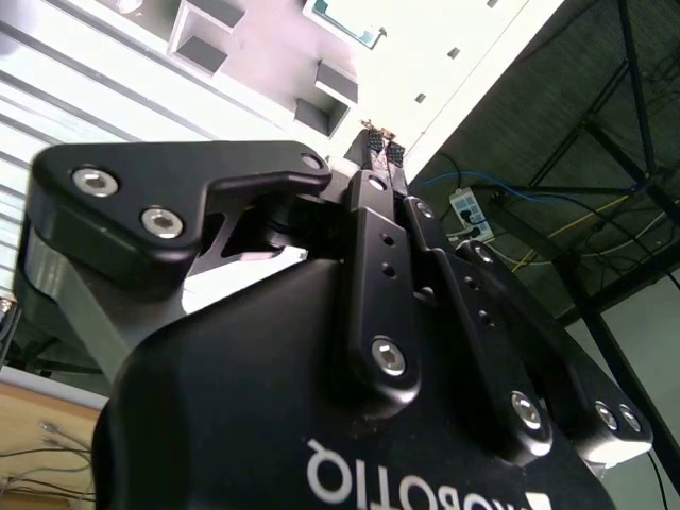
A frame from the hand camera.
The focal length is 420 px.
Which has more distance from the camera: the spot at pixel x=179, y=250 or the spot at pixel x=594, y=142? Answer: spot at pixel x=594, y=142
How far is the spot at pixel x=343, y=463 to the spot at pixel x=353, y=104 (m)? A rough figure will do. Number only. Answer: 0.27
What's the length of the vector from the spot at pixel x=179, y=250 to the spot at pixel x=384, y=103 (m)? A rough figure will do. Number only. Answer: 0.30
